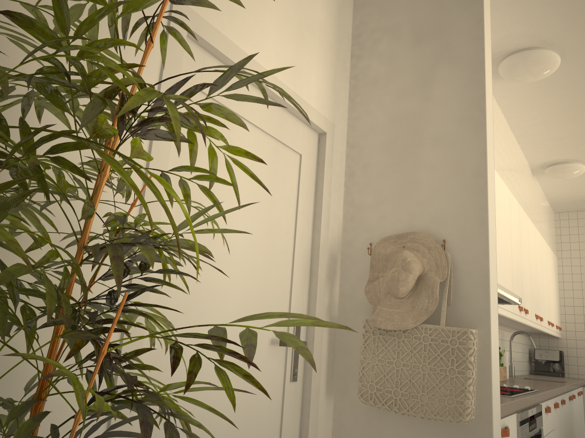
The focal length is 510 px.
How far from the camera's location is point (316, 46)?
2130 millimetres

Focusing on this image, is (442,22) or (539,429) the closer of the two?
(442,22)

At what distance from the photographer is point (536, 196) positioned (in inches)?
201

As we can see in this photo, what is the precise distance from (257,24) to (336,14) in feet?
2.18

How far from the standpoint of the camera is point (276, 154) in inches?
74.2

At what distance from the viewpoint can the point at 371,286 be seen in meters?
2.00

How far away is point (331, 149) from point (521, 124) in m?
2.51

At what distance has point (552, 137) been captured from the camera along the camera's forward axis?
4.19 metres

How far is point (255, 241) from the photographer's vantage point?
5.71 ft

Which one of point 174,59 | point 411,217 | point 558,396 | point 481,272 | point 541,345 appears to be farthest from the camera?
point 541,345

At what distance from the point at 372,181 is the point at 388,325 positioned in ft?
2.07

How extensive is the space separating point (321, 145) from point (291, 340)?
151 cm

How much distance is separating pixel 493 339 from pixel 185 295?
110cm

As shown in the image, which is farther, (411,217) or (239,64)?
(411,217)

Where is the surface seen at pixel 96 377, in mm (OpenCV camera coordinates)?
(-443, 367, 1147)

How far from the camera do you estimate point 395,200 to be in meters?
2.10

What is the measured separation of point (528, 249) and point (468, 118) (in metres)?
2.80

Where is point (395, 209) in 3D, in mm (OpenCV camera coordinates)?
(425, -26, 2086)

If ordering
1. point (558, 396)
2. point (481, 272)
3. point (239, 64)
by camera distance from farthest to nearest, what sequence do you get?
point (558, 396) > point (481, 272) > point (239, 64)

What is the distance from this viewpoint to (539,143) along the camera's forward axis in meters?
4.33

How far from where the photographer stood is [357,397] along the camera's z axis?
1981 mm

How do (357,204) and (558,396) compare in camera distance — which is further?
(558,396)

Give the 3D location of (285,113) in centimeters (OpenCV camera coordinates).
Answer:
(-3, -39, 194)
